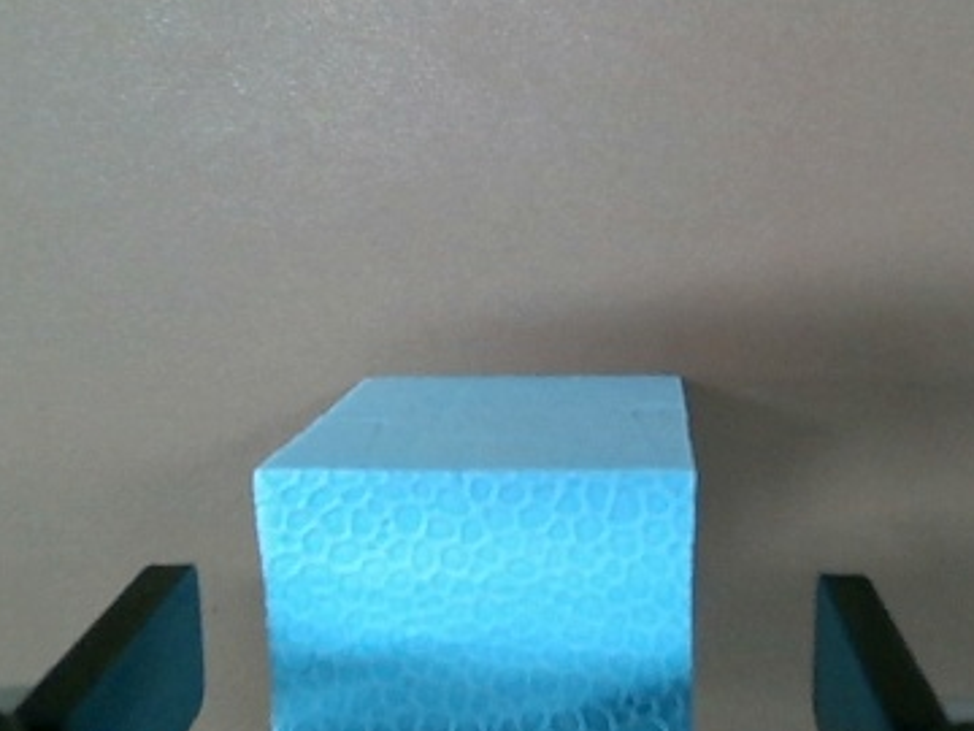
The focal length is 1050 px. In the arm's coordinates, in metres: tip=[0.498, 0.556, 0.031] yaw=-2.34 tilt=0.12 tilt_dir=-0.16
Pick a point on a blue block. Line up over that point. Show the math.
Blue block: at (480, 540)
Going straight down, the gripper lands at: (517, 594)
Error right in the picture ≈ -0.002 m
Error up in the picture ≈ 0.018 m
Picture right, in the arm's axes = (cos(yaw), sin(yaw)) = (cos(-2.34), sin(-2.34)) = (-0.696, -0.718)
Picture up, in the arm's axes = (-sin(yaw), cos(yaw)) = (0.718, -0.696)
Move = error right * picture right + error up * picture up = -0.002 * (-0.696, -0.718) + 0.018 * (0.718, -0.696) = (0.014, -0.011) m
Target = tip + move = (0.498, 0.556) + (0.014, -0.011) = (0.512, 0.545) m
Distance to move = sqrt(0.014^2 + (-0.011)^2) = 0.018 m
Lined up before the move (within 0.02 m)? 0.018 < 0.02, so yes
